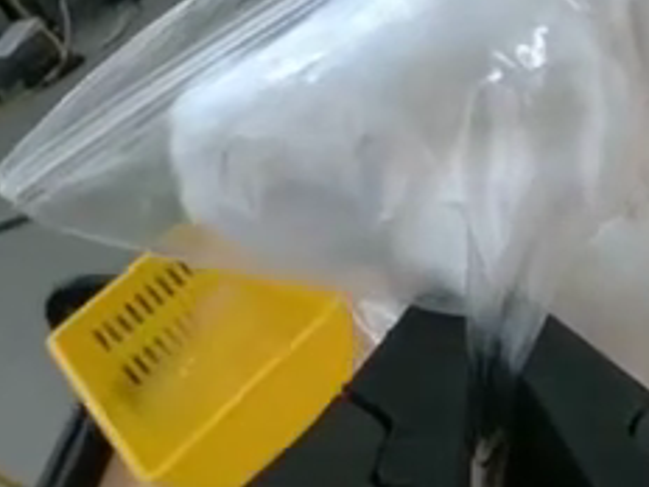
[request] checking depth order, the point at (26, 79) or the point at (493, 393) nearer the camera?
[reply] The point at (493, 393).
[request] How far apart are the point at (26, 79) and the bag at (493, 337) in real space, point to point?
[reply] 4560 mm.
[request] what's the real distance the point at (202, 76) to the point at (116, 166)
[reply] 14 mm.
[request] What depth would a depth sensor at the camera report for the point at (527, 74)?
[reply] 104 mm.
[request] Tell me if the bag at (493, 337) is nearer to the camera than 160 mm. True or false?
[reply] True.
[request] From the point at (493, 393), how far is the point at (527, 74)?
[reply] 38 mm.
